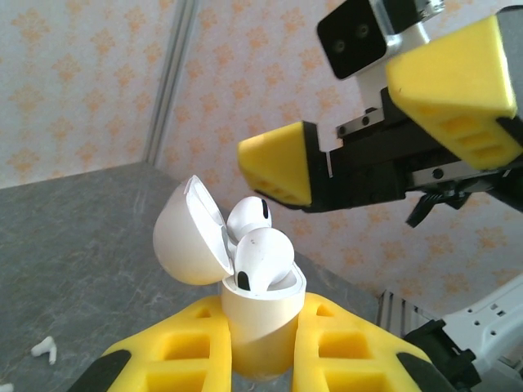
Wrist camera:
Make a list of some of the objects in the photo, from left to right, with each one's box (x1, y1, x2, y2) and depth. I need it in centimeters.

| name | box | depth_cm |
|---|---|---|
| white wireless earbud | [226, 196, 272, 243] | 9.6 |
| white wireless earbud | [235, 227, 294, 294] | 7.6 |

